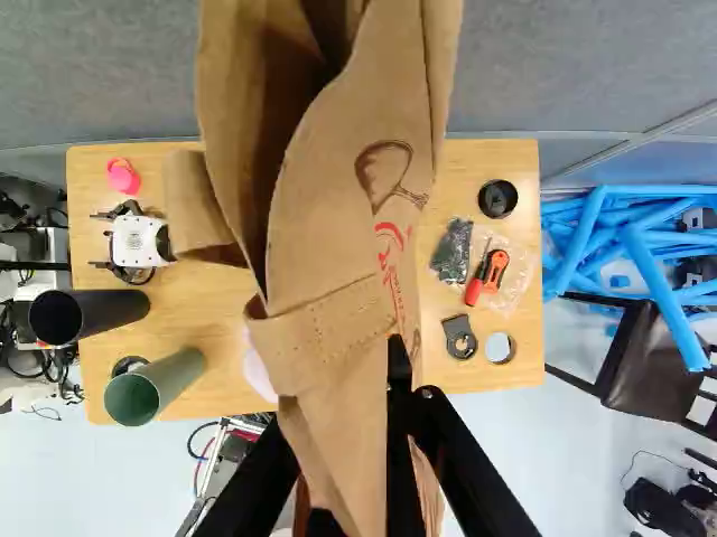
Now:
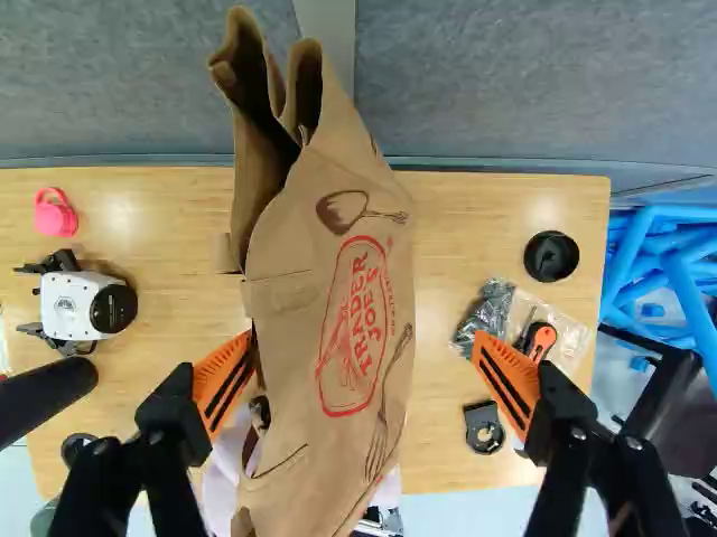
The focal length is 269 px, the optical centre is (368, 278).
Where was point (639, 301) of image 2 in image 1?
[604, 272]
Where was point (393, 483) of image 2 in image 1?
hidden
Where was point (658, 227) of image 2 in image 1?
[610, 204]
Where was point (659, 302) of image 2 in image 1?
[624, 273]
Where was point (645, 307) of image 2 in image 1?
[613, 279]
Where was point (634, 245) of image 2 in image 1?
[590, 219]
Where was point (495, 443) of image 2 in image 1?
[471, 350]
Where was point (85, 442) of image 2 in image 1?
[137, 365]
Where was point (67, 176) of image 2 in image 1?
[130, 150]
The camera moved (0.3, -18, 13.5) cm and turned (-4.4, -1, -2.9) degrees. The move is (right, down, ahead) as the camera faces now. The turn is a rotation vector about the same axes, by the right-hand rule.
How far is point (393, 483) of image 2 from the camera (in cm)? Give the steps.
Same point in image 1: hidden, so can't triangulate
Estimated depth ≈ 42.9 cm
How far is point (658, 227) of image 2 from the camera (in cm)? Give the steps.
Same point in image 1: (610, 204)
Lens distortion: too large to triangulate
Estimated depth ≈ 107.3 cm
